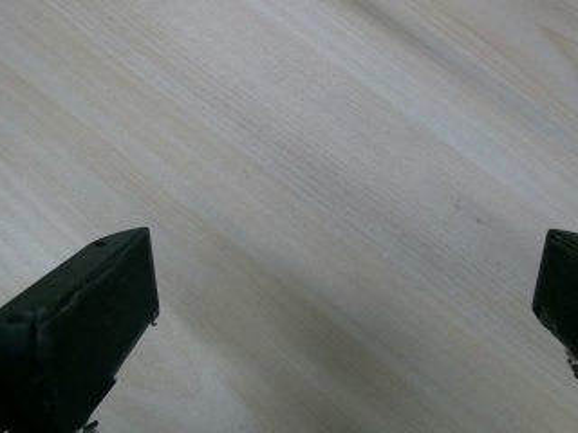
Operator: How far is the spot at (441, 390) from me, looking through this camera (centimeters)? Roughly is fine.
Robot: 14
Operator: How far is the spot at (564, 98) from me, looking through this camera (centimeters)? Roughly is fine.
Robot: 16
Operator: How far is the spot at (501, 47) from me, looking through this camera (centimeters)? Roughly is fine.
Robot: 16
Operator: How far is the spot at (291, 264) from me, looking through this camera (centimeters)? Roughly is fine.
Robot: 15
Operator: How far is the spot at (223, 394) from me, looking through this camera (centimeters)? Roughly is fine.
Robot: 14
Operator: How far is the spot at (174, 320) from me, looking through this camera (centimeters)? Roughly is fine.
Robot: 14
